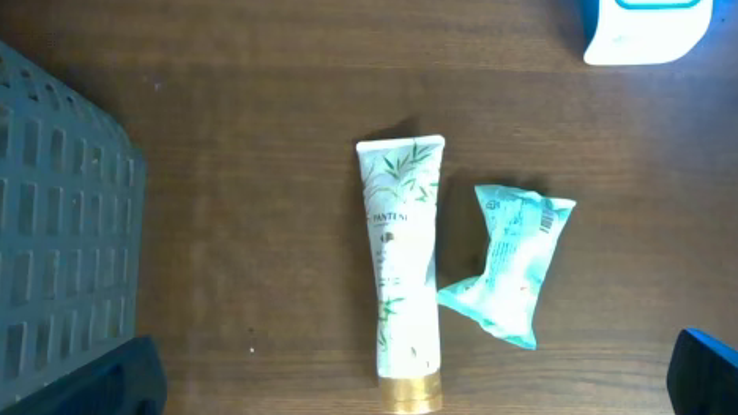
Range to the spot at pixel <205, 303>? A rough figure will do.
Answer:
About 18 inches
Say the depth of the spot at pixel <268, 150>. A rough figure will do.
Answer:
About 18 inches
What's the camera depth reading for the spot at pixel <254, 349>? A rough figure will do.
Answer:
About 17 inches
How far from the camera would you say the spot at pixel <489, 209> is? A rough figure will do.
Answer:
About 16 inches
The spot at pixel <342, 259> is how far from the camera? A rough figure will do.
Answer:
About 17 inches
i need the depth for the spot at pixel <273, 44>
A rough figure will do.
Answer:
About 18 inches
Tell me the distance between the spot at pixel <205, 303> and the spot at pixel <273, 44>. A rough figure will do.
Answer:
About 9 inches
